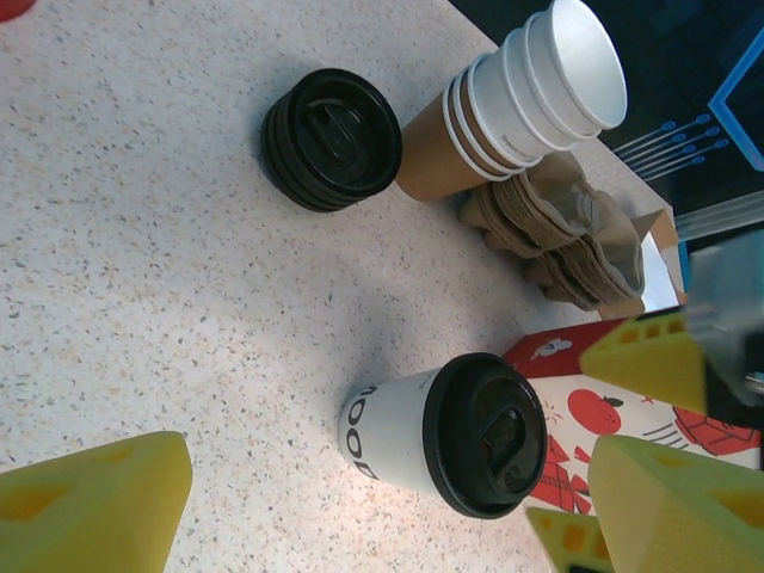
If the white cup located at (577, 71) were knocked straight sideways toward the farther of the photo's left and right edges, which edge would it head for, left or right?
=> Left.
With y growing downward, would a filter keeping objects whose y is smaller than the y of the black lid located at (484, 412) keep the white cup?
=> Yes.
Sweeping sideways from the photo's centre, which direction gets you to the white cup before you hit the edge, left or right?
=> Right.
